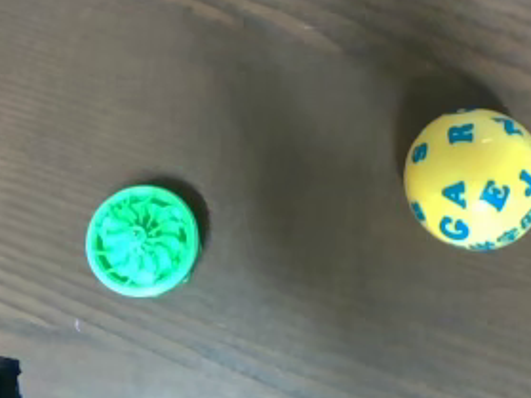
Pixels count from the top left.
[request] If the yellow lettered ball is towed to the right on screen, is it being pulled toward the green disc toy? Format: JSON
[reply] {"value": "no"}
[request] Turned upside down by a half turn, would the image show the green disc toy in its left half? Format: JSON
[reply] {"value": "no"}
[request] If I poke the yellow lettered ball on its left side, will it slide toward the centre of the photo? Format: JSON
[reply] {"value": "no"}
